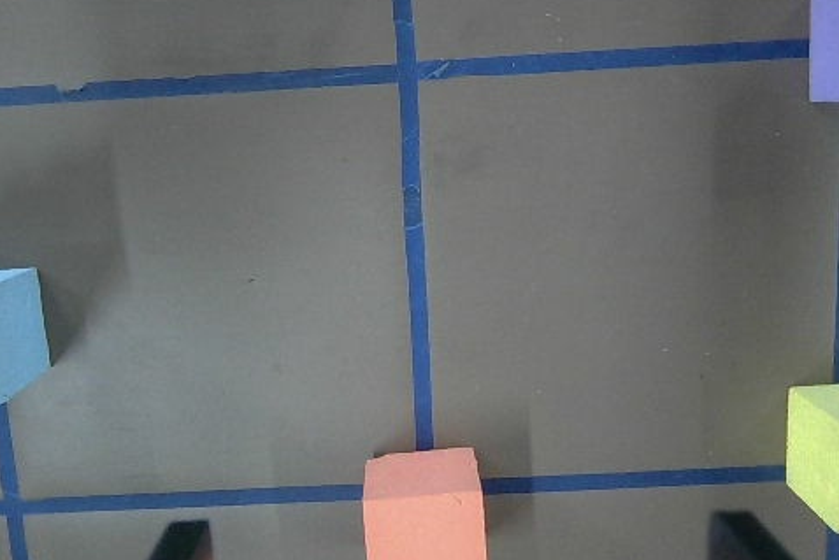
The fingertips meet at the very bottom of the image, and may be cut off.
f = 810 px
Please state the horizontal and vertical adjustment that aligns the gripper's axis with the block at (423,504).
0.1 centimetres right / 9.7 centimetres down.
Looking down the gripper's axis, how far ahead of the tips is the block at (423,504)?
Approximately 24.1 centimetres.
